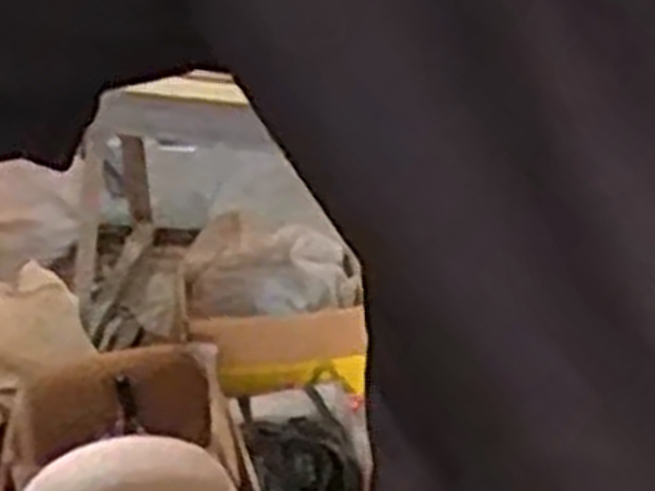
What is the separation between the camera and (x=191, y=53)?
10.37 inches

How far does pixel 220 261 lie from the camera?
2.072 metres

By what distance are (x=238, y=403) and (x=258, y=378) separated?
59mm

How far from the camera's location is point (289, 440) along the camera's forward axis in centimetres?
187.9

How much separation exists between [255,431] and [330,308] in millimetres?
250

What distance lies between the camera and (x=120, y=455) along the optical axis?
1.619 m

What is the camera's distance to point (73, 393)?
1.808 m

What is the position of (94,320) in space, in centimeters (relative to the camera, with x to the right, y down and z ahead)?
(-42.3, 14.2, 221.1)

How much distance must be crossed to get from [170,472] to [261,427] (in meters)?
0.299

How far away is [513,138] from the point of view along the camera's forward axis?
194 mm

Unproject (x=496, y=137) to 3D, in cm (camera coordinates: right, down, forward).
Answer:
(2.9, -1.9, 19.6)

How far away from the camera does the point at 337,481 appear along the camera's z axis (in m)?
1.816

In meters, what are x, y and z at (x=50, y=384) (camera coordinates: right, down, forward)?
(-0.403, 0.209, 1.773)

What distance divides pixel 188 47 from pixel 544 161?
98 millimetres

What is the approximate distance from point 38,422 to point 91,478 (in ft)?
0.662

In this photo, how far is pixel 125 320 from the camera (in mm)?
2295

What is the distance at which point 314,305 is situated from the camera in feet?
6.601
